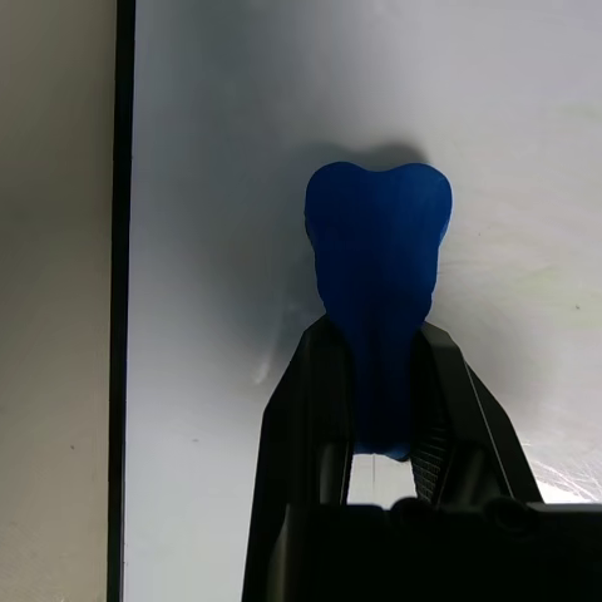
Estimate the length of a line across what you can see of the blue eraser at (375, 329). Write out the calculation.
Physical span ~ 6.9 cm
Endpoints: (374, 453), (378, 172)
Span in the image = sqrt((378 - 374)**2 + (453 - 172)**2) = 281 px
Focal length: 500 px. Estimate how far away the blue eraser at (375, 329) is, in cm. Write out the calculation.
Distance = focal length * physical span / span in the image = 500 * 6.9 / 281 = 12.3 cm
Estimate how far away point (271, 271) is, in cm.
15.1
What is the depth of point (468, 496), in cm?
9.2
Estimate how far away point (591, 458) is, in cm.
16.3
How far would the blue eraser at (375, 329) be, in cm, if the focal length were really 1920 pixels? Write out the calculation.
Distance = focal length * physical span / span in the image = 1920 * 6.9 / 281 = 47.1 cm
